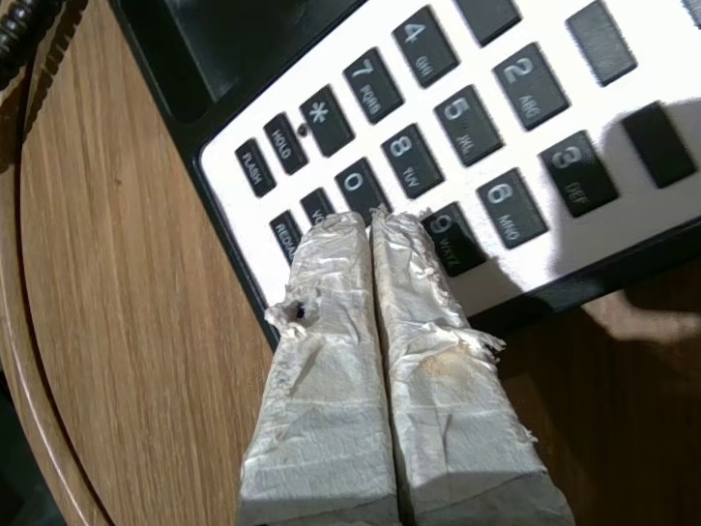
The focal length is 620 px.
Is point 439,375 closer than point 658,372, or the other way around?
point 439,375

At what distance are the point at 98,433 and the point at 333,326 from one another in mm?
201

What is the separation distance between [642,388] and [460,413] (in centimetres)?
10.9

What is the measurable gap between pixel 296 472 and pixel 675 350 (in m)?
0.127

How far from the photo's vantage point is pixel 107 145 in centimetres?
23.0

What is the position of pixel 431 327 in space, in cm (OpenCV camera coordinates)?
(1.2, 1.0, 9.3)

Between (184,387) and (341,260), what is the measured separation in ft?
0.483

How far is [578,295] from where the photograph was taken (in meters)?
0.131

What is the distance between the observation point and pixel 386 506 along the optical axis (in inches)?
2.73

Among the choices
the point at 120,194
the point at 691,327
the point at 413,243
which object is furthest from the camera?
the point at 120,194

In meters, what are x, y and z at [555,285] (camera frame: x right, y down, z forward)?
(0.043, 0.005, 0.133)

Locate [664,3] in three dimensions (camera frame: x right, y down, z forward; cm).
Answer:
(5.6, -4.6, 11.4)

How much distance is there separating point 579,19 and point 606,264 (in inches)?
1.86

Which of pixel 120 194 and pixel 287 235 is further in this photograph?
pixel 120 194

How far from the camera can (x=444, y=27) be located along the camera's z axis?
0.441 ft

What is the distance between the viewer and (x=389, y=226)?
115 mm

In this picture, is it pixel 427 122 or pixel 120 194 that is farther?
pixel 120 194

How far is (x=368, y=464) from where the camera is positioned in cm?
7.4

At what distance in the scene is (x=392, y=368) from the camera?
0.289 ft

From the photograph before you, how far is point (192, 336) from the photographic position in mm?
226

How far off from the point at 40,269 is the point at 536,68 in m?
0.218

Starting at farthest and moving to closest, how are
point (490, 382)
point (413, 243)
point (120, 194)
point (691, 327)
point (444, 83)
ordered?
point (120, 194)
point (691, 327)
point (444, 83)
point (413, 243)
point (490, 382)

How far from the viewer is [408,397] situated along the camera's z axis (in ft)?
0.270
